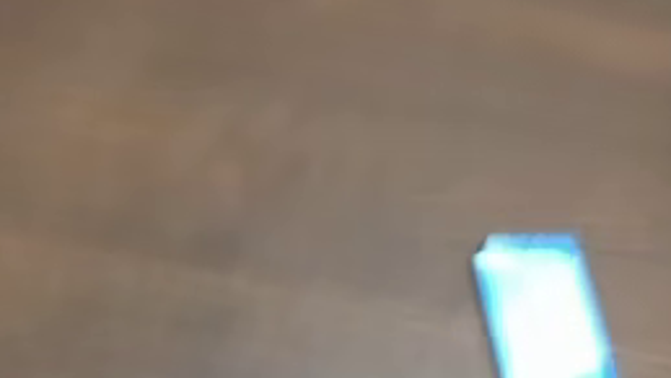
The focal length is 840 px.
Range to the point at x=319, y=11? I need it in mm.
About 762 millimetres.
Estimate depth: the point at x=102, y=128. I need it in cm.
About 64.3 centimetres.
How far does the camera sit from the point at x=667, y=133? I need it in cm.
About 73.9 centimetres.
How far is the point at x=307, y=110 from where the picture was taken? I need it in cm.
About 68.7 centimetres.
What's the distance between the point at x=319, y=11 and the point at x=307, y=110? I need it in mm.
About 121 millimetres.
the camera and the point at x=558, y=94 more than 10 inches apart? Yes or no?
Yes.
